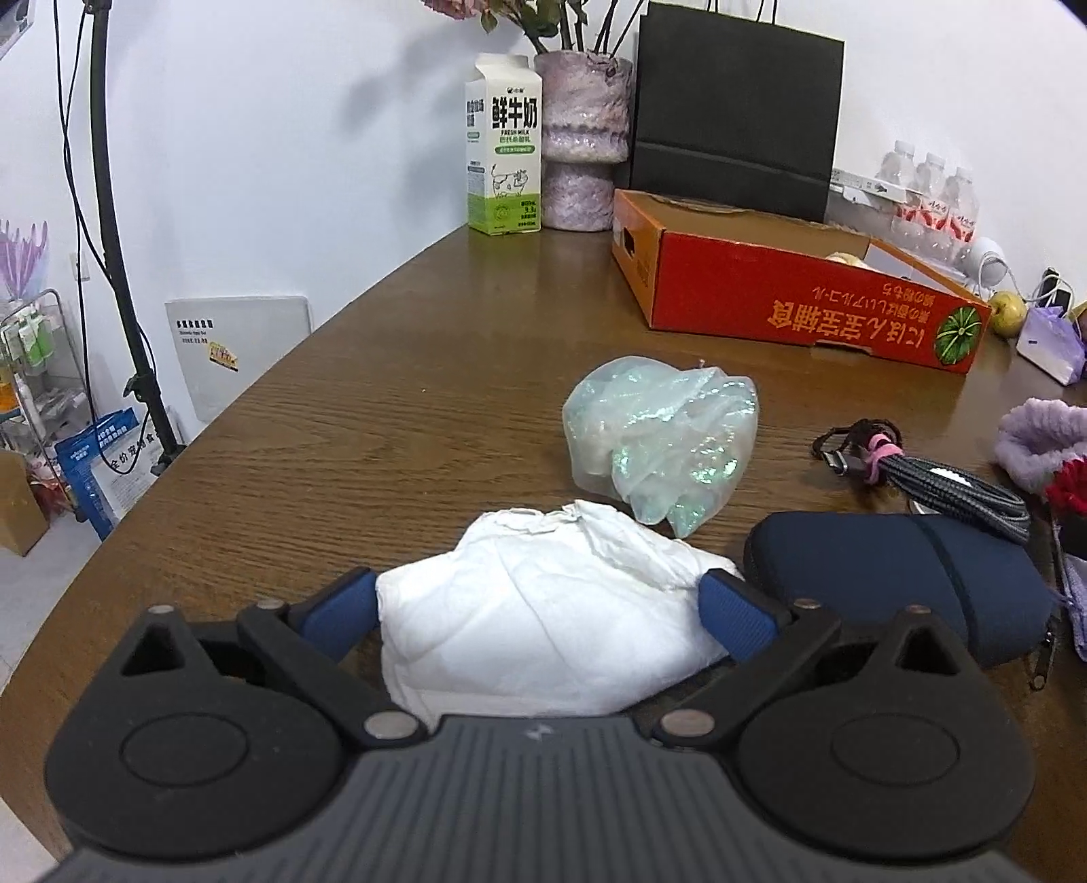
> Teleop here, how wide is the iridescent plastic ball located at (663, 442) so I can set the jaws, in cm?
6.7 cm
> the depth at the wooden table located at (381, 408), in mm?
251 mm
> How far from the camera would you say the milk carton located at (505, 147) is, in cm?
51.4 cm
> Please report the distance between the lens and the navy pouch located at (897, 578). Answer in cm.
12.7 cm
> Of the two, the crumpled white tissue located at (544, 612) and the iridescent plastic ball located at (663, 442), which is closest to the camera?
the crumpled white tissue
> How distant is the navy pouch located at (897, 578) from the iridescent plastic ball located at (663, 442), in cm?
9.0 cm
